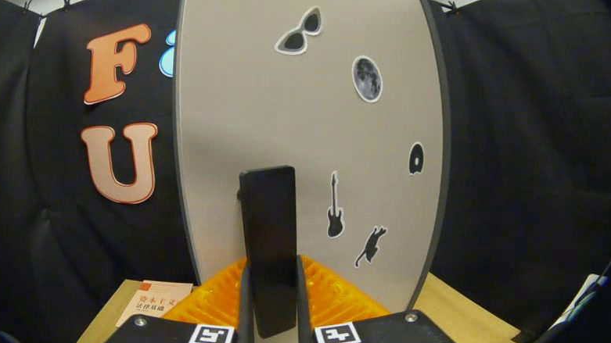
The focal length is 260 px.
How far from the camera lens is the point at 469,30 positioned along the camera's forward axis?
2.957ft

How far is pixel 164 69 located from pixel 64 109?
453 millimetres

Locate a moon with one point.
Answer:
(368,78)

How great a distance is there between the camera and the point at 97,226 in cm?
72.8

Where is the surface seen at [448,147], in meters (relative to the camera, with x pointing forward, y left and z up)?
(0.348, -0.221, 0.037)

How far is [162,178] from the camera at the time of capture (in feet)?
2.441

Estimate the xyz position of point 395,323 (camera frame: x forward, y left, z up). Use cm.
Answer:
(7.2, -3.4, -6.2)

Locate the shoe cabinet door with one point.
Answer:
(303,119)

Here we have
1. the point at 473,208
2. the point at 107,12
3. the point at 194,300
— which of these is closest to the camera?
the point at 194,300

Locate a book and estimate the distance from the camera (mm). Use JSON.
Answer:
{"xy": [154, 301], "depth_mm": 522}

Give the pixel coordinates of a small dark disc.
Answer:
(415, 158)

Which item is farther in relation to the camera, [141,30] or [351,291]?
[141,30]

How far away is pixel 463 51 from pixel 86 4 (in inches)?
69.51

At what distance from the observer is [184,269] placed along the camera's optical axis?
0.828 meters

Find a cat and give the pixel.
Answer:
(371, 246)

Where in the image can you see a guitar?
(333, 210)

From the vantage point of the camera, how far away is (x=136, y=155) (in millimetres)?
710

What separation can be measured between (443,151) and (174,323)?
15.28 inches

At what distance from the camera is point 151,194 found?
2.454ft

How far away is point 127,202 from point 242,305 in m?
0.875

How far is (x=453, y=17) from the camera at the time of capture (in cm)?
94.7

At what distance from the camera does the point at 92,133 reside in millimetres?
659

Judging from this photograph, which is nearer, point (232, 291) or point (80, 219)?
point (232, 291)
